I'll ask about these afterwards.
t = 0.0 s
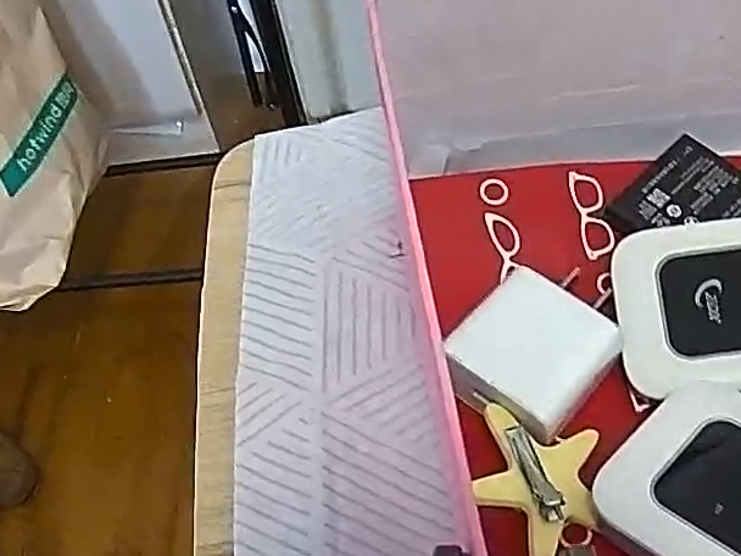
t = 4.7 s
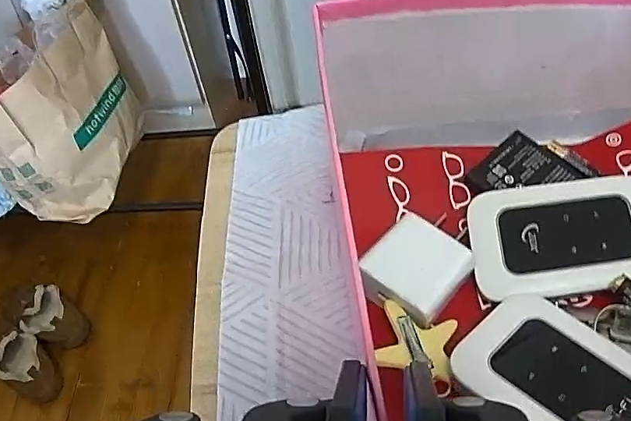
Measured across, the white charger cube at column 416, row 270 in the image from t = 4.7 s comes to 43 millimeters.
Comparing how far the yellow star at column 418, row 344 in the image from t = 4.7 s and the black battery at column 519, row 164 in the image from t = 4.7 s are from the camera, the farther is the black battery.
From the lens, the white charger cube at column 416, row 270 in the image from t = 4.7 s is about 260 millimeters away.
